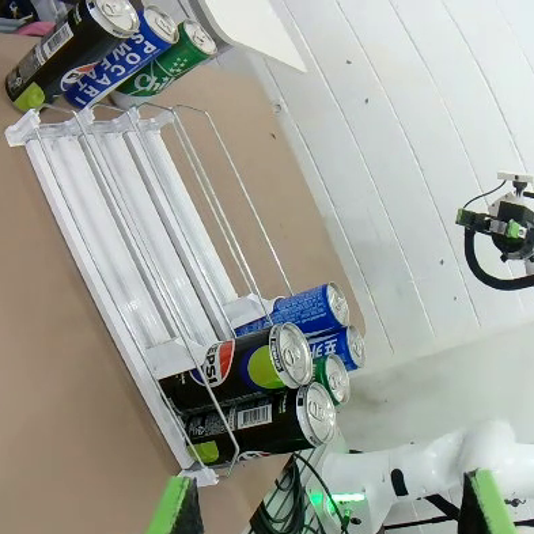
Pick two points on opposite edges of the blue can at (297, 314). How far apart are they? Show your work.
Physical size ~ 13.6 cm
Endpoints: (236, 330), (347, 302)
Size in the image = sqrt((347 - 236)**2 + (330 - 302)**2) = 114 px
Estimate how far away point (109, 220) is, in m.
0.46
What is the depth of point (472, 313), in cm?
184.4
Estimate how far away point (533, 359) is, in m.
1.72
